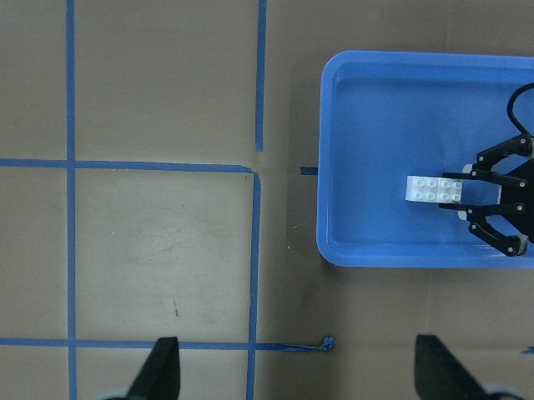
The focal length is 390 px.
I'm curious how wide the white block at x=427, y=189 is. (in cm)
around 3.1 cm
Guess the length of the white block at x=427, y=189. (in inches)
around 2.6 in
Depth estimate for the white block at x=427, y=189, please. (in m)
around 0.493 m
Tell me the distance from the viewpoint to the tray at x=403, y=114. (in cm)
around 50.5 cm
